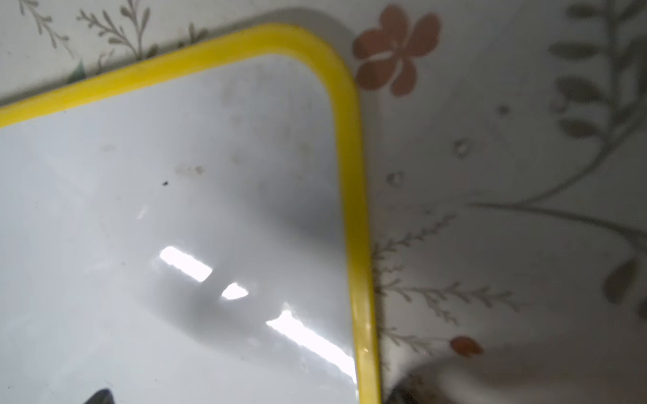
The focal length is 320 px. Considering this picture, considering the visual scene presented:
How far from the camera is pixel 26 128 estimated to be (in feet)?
0.30

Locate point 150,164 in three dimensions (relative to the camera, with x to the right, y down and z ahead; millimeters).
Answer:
(-50, -11, 87)

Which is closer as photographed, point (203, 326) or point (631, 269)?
point (631, 269)

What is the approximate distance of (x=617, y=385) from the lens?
0.08 m

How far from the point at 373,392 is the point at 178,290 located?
0.214 feet

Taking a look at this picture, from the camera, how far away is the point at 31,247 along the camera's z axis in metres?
0.10

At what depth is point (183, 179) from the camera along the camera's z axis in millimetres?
87

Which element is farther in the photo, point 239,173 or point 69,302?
point 69,302

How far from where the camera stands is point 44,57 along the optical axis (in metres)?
0.08

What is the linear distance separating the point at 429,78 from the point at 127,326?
11.8 cm

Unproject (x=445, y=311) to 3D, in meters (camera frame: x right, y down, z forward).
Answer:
(0.028, 0.025, 0.085)

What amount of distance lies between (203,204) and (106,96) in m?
0.04

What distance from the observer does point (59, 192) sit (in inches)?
3.75

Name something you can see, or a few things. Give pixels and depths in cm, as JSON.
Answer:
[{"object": "whiteboard", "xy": [107, 193], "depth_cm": 9.2}, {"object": "mat", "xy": [556, 193], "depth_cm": 7.5}]

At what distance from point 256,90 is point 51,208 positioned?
0.09m

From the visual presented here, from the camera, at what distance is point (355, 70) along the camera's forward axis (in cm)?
7.5

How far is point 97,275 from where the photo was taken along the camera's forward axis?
0.10 metres
